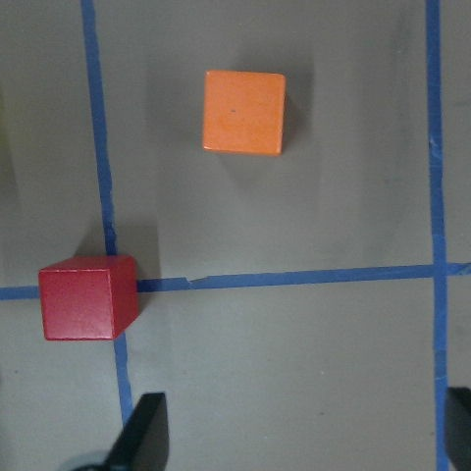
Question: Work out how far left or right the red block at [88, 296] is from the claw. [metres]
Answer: 0.131 m to the left

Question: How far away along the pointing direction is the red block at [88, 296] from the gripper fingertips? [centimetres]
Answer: Approx. 14.1 cm

